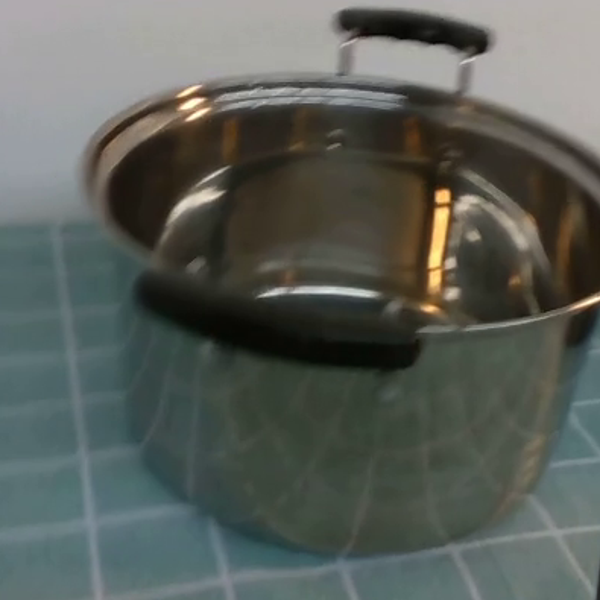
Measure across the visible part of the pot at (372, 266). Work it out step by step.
Actual span ≈ 25.3 cm
Edge pixels: (273, 76), (480, 527)
Apparent span = √((480 - 273)² + (527 - 76)²) = 496 px
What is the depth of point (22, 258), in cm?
56.8
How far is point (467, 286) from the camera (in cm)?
51.3
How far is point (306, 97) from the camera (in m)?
0.49
